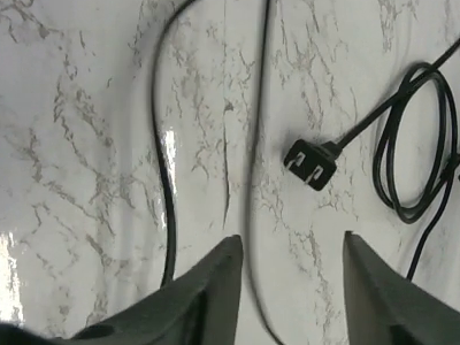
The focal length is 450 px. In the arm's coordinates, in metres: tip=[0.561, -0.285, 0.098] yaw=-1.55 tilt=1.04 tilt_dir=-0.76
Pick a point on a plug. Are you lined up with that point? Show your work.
Plug: at (309, 161)
Going straight down, the gripper lands at: (153, 204)
Offset right in the picture ≈ 0.094 m
Offset up in the picture ≈ 0.009 m
Picture right, in the arm's axes = (cos(yaw), sin(yaw)) = (cos(-1.55), sin(-1.55)) = (0.021, -1.000)
Picture up, in the arm's axes = (-sin(yaw), cos(yaw)) = (1.000, 0.021)
Move = offset right × picture right + offset up × picture up = 0.094 × (0.021, -1.000) + 0.009 × (1.000, 0.021) = (0.011, -0.094) m
Target = tip + move = (0.561, -0.285) + (0.011, -0.094) = (0.572, -0.379) m
Distance to move = √(0.011² + (-0.094)²) = 0.095 m
Lined up (within 0.02 m)? 0.095 ≥ 0.02, so no
